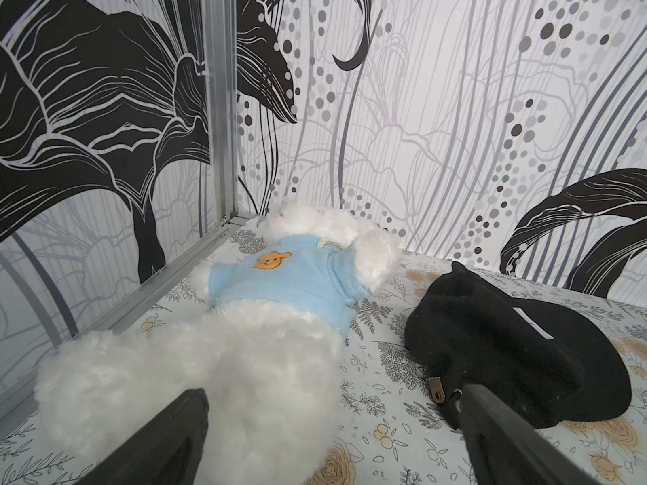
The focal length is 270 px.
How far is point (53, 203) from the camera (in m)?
0.270
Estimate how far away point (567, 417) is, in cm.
23.3
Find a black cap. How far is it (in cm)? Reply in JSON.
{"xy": [525, 347], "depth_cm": 22.6}
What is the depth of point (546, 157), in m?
0.419
